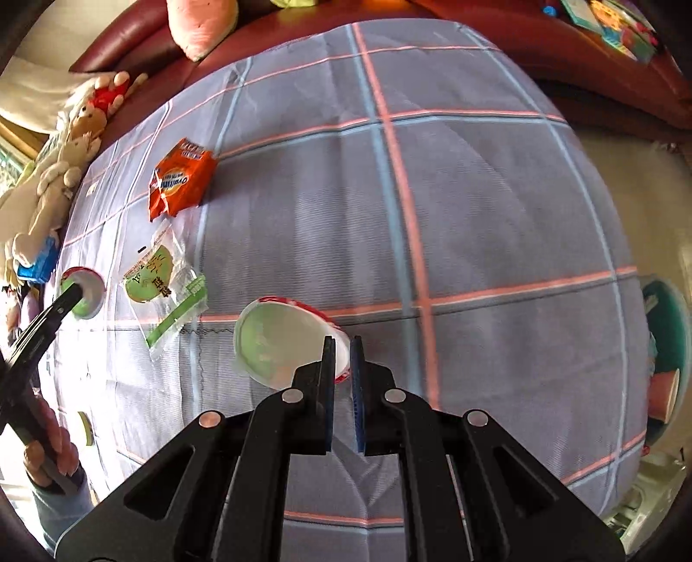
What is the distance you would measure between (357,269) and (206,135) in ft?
0.825

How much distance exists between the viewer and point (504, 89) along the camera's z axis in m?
0.183

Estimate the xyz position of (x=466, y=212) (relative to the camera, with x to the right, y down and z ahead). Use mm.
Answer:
(85, -45, 162)

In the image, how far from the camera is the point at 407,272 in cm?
16.2

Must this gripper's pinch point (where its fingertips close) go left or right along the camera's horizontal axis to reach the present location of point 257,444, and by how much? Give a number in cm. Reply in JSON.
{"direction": "left", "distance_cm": 2.2}

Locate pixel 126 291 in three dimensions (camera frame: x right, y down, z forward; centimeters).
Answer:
(-17.7, 1.0, 16.7)

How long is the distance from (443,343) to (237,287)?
14.6 centimetres

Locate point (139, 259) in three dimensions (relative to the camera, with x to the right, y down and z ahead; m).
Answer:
(-0.172, -0.017, 0.179)

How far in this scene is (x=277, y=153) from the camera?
21.3 cm

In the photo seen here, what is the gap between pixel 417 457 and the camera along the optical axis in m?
0.052

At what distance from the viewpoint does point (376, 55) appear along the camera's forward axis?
0.766ft

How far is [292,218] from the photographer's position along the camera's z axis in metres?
0.190

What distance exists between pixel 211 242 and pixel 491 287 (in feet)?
0.697

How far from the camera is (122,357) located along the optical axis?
7.90 inches

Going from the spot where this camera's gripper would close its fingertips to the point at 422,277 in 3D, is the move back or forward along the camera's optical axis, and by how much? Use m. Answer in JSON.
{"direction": "forward", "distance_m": 0.030}

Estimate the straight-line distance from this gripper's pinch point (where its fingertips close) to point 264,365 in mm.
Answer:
52

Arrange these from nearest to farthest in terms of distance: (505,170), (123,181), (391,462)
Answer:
1. (391,462)
2. (505,170)
3. (123,181)

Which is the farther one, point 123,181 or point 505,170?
point 123,181

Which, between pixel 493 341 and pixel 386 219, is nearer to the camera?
pixel 493 341

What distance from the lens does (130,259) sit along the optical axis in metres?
0.231

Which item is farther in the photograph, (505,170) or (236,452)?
(505,170)

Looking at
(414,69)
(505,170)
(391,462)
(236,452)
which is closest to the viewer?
(236,452)

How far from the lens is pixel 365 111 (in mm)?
206

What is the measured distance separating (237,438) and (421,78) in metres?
0.312

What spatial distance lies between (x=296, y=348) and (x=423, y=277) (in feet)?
0.285

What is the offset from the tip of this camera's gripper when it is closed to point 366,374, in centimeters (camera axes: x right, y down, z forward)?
(0.8, -0.3, -3.9)

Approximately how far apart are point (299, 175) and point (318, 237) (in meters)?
0.061
